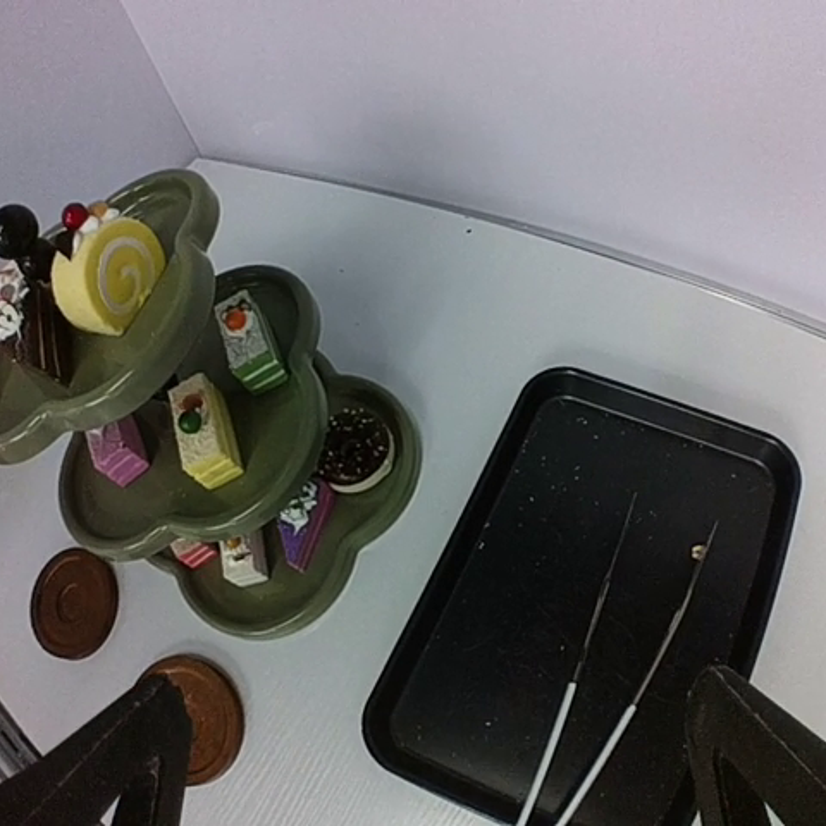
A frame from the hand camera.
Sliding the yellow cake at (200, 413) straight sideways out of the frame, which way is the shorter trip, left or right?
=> Left
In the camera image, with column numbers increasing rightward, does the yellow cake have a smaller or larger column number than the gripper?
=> Smaller
